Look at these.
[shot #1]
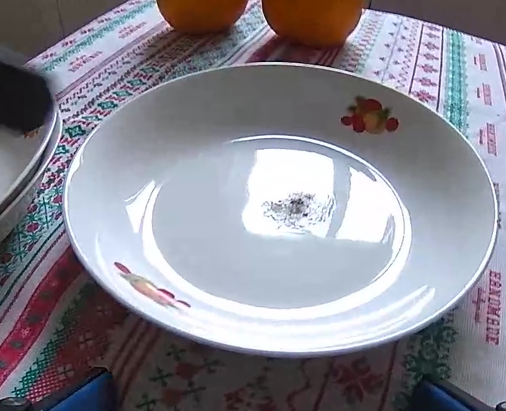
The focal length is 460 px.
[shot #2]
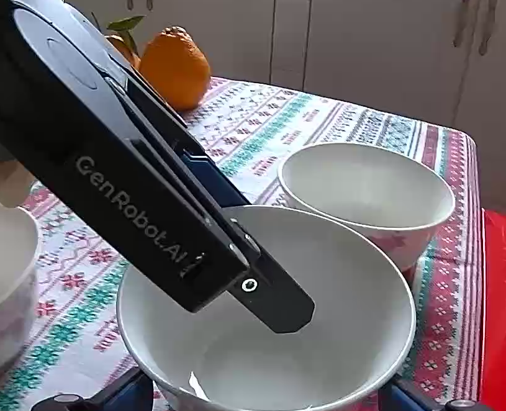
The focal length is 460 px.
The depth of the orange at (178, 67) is 47.6 centimetres.
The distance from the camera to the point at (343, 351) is 16.8 centimetres.
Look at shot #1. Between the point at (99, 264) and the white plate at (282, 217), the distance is 9.1 centimetres.
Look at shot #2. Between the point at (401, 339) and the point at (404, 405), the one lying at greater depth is the point at (401, 339).
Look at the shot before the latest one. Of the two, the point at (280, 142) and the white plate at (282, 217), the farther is the point at (280, 142).
